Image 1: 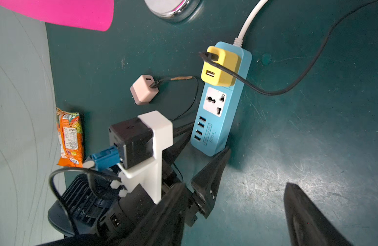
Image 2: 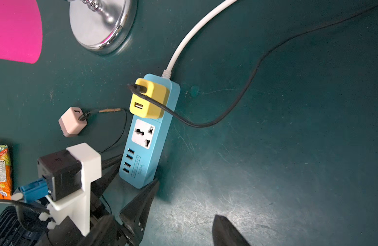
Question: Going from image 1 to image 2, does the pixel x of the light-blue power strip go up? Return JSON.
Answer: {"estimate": "no"}

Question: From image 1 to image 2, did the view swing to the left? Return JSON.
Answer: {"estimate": "no"}

